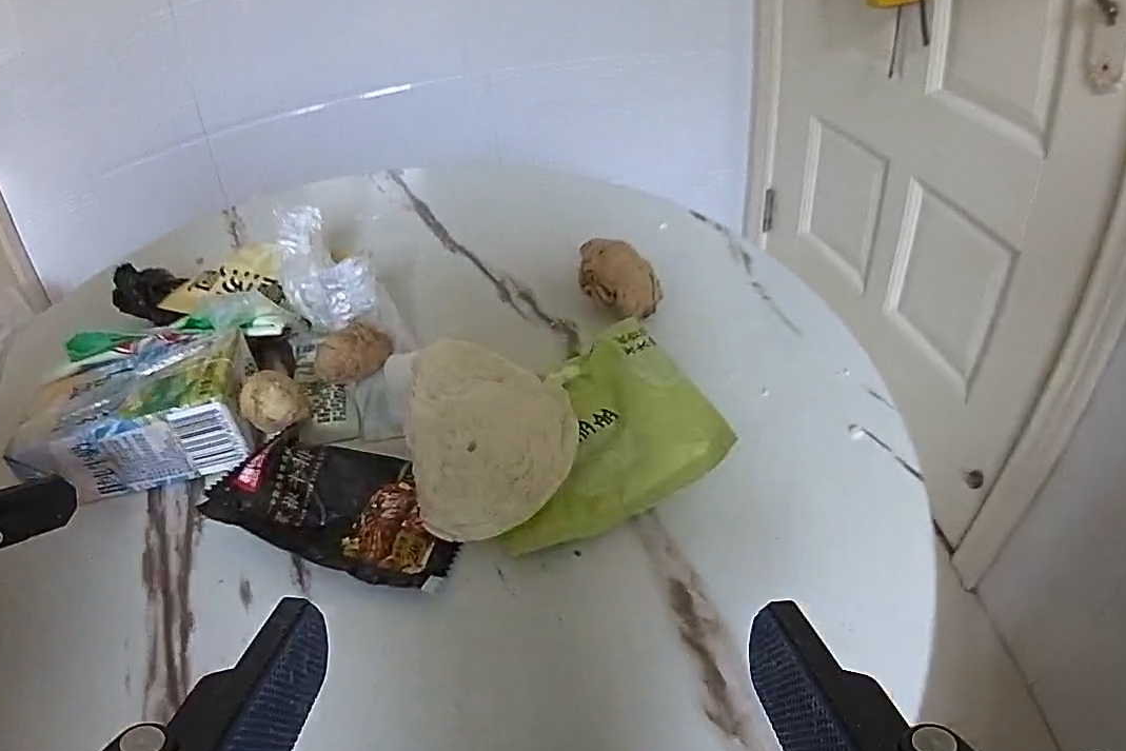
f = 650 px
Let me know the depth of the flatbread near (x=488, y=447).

19.0 cm

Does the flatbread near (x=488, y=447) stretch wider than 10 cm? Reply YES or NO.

NO

